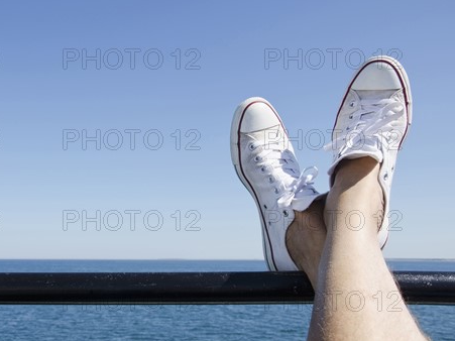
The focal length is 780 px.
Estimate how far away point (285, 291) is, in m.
0.69
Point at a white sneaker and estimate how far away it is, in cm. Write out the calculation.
Position in the image: (373, 121)
Edge pixels: (377, 57), (381, 246)
Span in the image = sqrt((381 - 377)^2 + (246 - 57)^2) = 189 px
Actual span ≈ 27.0 cm
Depth = focal length * actual span / span in the image = 780 * 27.0 / 189 = 111.4 cm
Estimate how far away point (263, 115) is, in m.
1.16
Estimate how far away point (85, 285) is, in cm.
67.5
